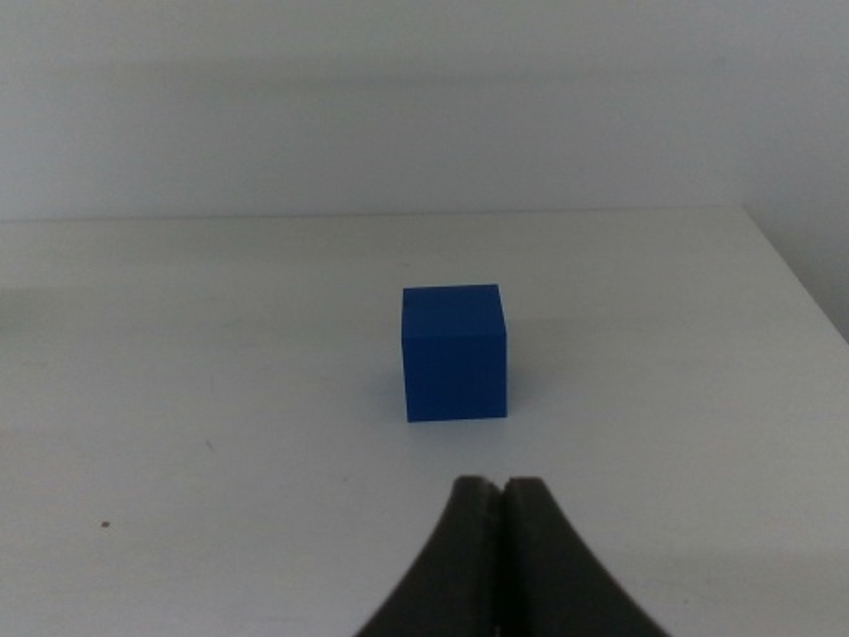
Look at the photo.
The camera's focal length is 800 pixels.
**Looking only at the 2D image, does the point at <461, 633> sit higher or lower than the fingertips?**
lower

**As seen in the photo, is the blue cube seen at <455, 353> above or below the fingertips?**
above

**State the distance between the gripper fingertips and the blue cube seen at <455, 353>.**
approx. 0.264 m

